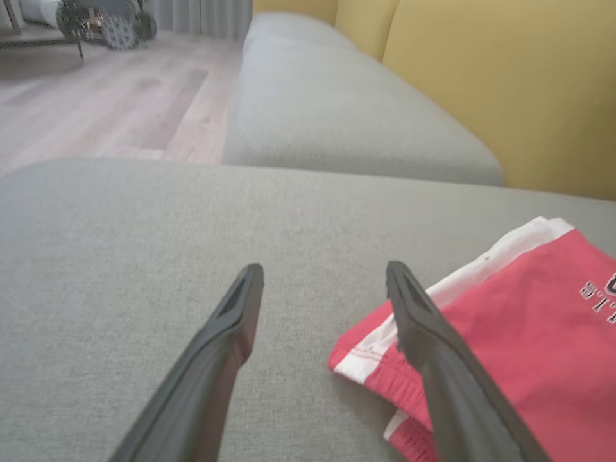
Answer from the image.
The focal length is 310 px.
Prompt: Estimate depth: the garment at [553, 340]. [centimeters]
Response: About 20.2 cm.

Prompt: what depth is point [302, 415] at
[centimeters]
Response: About 16.4 cm.

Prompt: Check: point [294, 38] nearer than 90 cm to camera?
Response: No.

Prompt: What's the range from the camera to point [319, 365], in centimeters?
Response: About 18.6 cm.

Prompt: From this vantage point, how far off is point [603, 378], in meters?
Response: About 0.167 m.

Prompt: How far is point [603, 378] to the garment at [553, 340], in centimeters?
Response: About 3.7 cm.

